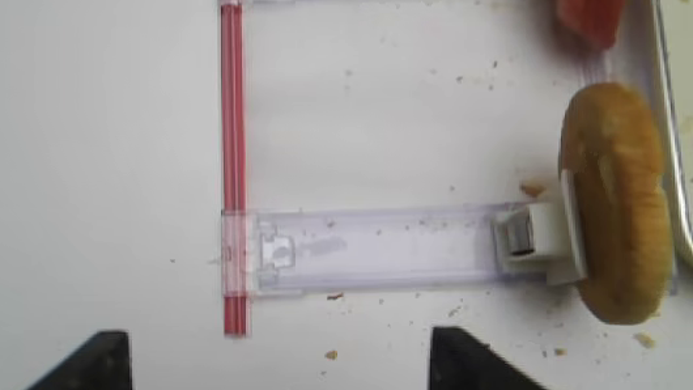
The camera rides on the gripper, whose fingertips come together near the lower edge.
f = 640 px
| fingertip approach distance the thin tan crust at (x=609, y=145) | 96 mm |
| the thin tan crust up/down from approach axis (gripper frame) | up 19 mm |
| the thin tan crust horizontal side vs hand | right |
